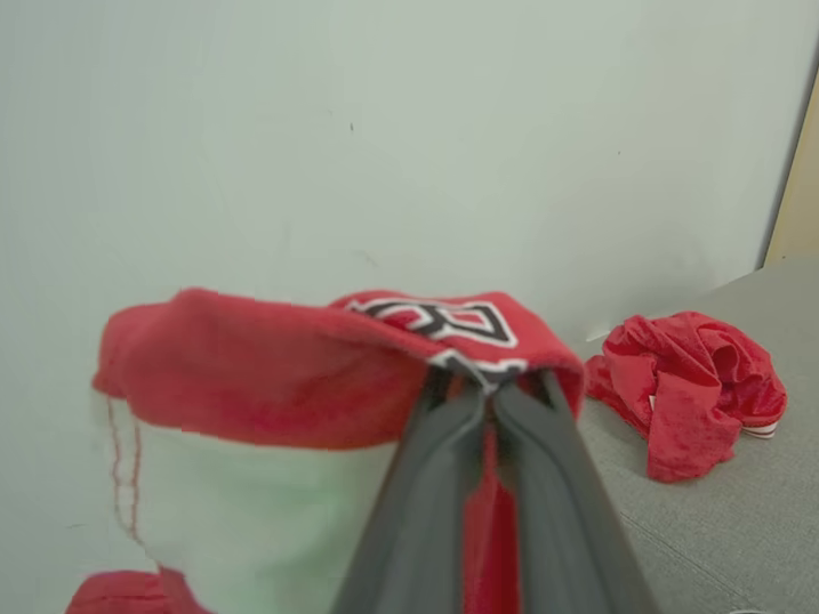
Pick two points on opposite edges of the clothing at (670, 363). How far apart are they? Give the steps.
Physical span ≈ 15.5 cm
Opposite edges: (635, 316), (732, 447)
Span in pixels = √((732 - 635)² + (447 - 316)²) = 163 px
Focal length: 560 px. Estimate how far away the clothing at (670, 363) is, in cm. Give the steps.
Distance = focal length × physical span / span in pixels = 560 × 15.5 / 163 = 53.3 cm
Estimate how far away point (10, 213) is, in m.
0.46
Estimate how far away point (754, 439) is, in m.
0.54
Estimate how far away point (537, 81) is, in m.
0.83
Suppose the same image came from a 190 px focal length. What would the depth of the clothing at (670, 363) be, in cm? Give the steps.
Distance = focal length × physical span / span in pixels = 190 × 15.5 / 163 = 18.1 cm
